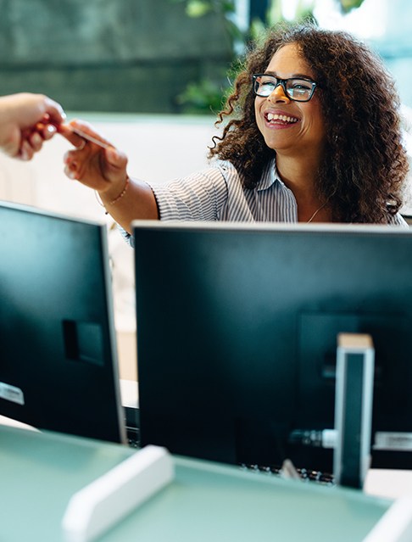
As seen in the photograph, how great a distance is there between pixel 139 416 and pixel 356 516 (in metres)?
0.35

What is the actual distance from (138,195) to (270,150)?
0.51 meters

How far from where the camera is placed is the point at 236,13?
12.4 feet

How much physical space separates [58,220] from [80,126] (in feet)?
1.11

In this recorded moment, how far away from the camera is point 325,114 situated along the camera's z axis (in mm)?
1931

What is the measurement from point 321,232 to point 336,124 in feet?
3.30

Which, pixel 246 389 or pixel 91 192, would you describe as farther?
pixel 91 192

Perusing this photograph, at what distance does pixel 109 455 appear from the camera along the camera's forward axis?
3.79 feet

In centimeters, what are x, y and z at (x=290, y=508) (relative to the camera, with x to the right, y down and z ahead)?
(12, 33, 103)

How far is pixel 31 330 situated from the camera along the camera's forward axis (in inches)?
45.6

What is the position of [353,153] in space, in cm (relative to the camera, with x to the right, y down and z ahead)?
(39, -31, 198)

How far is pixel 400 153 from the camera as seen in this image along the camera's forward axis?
2076 millimetres

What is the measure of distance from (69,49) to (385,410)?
11.6 feet

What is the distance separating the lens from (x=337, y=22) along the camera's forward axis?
326 cm

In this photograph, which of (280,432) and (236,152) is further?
(236,152)

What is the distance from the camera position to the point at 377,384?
1047 millimetres

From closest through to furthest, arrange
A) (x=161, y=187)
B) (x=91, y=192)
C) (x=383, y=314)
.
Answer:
(x=383, y=314), (x=161, y=187), (x=91, y=192)

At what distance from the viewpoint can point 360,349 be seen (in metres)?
0.96

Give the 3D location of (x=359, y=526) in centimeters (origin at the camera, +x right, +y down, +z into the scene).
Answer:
(20, 34, 99)

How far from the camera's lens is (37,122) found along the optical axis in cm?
126

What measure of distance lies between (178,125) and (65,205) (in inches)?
25.1

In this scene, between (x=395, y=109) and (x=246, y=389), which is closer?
(x=246, y=389)

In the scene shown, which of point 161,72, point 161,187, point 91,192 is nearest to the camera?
point 161,187
